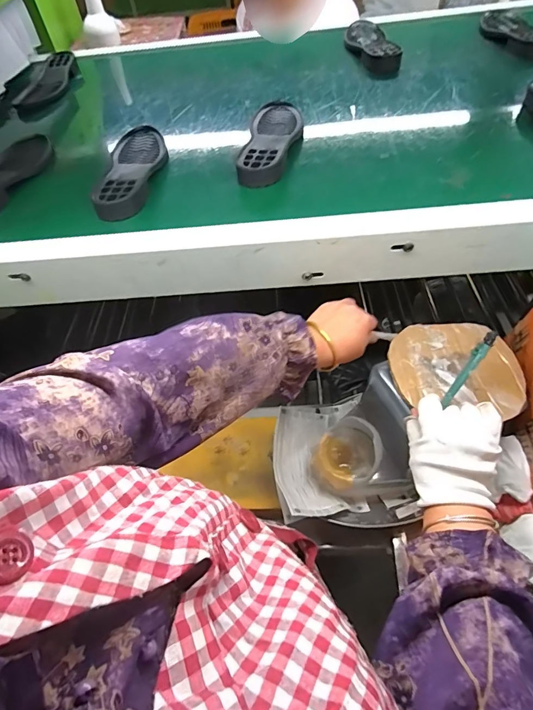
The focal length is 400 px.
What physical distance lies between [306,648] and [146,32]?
1496 mm

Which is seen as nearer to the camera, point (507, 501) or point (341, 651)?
point (341, 651)

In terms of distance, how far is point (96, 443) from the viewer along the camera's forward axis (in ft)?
0.92

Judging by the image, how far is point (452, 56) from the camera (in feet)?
2.59

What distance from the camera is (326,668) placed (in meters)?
0.22

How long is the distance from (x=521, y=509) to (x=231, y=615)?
1.308ft

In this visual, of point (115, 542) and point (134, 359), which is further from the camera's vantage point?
point (134, 359)

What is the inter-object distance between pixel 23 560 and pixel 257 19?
142.1 cm

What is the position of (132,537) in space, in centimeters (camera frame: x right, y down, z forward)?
(-7.6, 10.4, 22.8)

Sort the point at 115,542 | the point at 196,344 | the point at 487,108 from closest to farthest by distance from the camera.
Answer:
the point at 115,542, the point at 196,344, the point at 487,108

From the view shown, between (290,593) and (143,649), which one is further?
(290,593)

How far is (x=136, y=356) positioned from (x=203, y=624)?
19.6 centimetres

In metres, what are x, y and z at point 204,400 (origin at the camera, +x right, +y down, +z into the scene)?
(-0.057, 0.042, 0.370)

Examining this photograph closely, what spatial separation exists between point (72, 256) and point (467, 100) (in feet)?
2.25

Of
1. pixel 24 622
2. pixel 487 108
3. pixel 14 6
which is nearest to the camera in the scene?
pixel 24 622

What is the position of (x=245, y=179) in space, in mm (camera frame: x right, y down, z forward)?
(-30, -248, 564)

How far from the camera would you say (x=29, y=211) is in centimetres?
66.7

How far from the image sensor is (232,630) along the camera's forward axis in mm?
235

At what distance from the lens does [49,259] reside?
50.8 centimetres

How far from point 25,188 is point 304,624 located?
0.72m

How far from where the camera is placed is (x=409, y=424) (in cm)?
45.8

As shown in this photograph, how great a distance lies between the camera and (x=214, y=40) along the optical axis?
0.99 meters

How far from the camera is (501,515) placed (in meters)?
0.49
